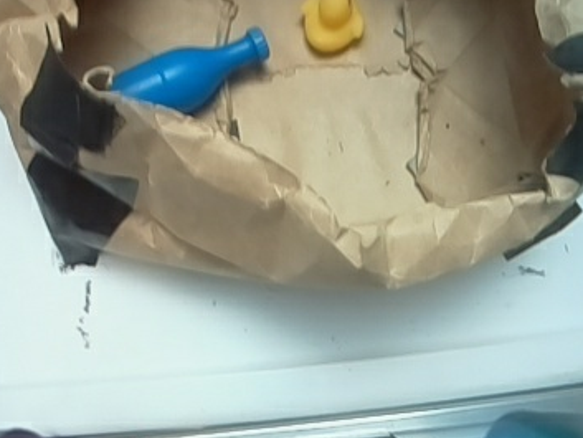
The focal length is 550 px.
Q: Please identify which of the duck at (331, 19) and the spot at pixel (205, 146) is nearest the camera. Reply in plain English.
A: The spot at pixel (205, 146) is nearer.
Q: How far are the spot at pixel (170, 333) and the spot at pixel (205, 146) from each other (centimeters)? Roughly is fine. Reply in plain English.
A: Just about 13 centimeters.
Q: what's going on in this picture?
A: a crumpled brown paper container patched with black tape sits open on a white surface, with a blue toy bottle and a little yellow duck inside.
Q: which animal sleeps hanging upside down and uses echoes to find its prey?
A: that would be a bat.
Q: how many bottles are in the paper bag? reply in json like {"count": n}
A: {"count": 1}
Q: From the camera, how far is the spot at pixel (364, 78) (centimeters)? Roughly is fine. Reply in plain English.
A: It's 31 centimeters away.
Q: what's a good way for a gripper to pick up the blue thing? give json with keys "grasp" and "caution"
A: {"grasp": "close the jaws across the narrow neck or the middle of the body, then lift straight up", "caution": "it's smooth and could roll or slip, and avoid snagging the paper next to it"}
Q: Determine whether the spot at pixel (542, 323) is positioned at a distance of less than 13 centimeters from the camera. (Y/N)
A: N
